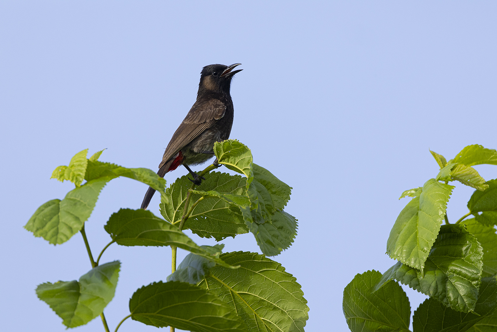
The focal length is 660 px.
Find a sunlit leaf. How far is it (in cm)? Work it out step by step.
Location: (419, 224)
Edges: (400, 260), (440, 182)
Span in the image = √((440 - 400)² + (260 - 182)²) = 88 px
Real span ≈ 9.8 cm
Distance from the camera = focal length × real span / span in the image = 660 × 9.8 / 88 = 73.5 cm
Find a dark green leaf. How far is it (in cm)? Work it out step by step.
Location: (151, 232)
Edges: (109, 219), (234, 267)
Span in the image = √((234 - 109)² + (267 - 219)²) = 134 px
Real span ≈ 13.6 cm
Distance from the camera = focal length × real span / span in the image = 660 × 13.6 / 134 = 67.0 cm
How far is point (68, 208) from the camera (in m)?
0.66
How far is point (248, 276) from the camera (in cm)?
76.9
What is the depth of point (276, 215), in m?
0.76
